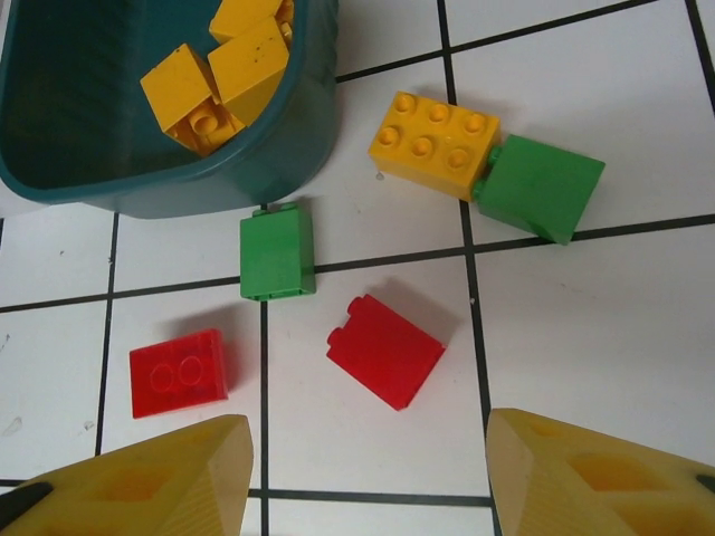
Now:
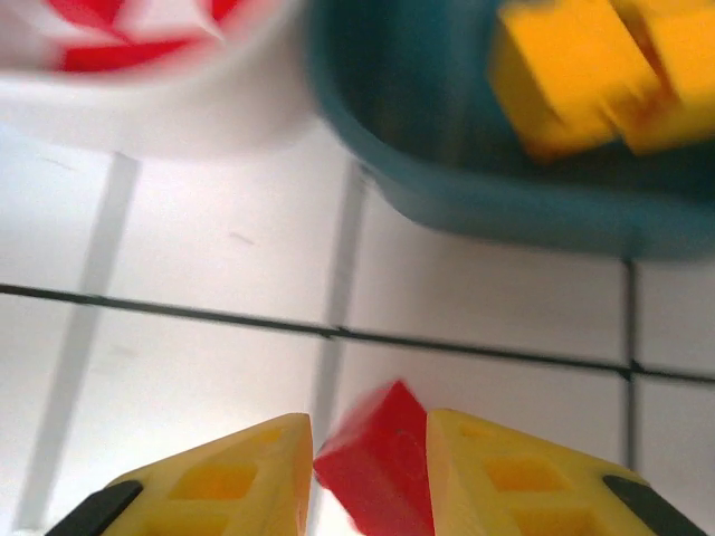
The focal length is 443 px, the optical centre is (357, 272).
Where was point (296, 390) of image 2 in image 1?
[94, 336]
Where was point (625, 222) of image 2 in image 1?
[118, 192]
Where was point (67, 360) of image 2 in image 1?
out of view
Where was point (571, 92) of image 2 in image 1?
[172, 116]
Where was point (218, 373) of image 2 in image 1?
[56, 337]
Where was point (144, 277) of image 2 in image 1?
[17, 290]
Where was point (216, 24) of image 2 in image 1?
hidden
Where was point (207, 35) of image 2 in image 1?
hidden
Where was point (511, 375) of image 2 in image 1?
[201, 297]
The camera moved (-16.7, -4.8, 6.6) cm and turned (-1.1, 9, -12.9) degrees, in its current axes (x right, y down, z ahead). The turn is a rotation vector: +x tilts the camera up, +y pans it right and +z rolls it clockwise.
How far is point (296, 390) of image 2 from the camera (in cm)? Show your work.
Same point in image 1: (94, 336)
Lens distortion: small
Corrected for the turn = (94, 336) rotated by (1.1, -9, 12.9) degrees = (-18, 259)
Parallax in x = -18 − 296 = -314 px
Pixels from centre = -18 − 357 = -375 px
Depth = (focal length × move right − pixels from centre × move ahead) / parallax = (443 × (-16.7) − (-375) × 6.6) / (-314) = (-7398.1 − (-2475)) / (-314) = -4923.1 / (-314) = 15.7 cm
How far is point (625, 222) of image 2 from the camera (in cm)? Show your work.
Same point in image 1: (118, 192)
Lens distortion: small
Corrected for the turn = (118, 192) rotated by (1.1, -9, 12.9) degrees = (47, 109)
Parallax in x = 47 − 625 = -578 px
Pixels from centre = 47 − 357 = -310 px
Depth = (focal length × move right − pixels from centre × move ahead) / parallax = (443 × (-16.7) − (-310) × 6.6) / (-578) = (-7398.1 − (-2046)) / (-578) = -5352.1 / (-578) = 9.3 cm
